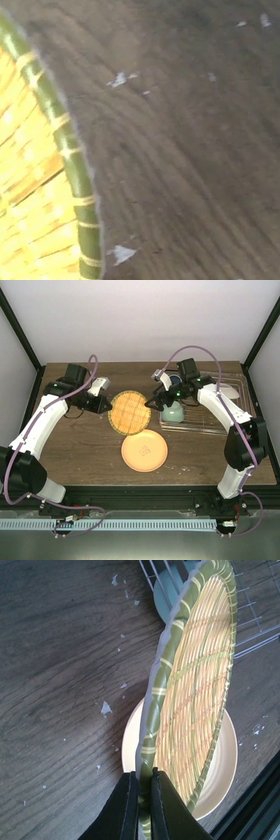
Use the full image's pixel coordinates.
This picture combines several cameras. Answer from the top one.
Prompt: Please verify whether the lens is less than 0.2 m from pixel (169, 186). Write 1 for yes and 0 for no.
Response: 0

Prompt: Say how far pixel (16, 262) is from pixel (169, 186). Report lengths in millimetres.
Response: ~180 mm

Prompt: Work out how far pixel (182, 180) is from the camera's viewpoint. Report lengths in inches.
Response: ~12.7 in

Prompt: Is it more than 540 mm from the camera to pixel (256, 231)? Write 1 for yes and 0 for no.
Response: 0

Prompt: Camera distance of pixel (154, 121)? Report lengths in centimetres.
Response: ~35.8 cm

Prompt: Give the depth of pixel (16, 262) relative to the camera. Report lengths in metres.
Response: ~0.160 m

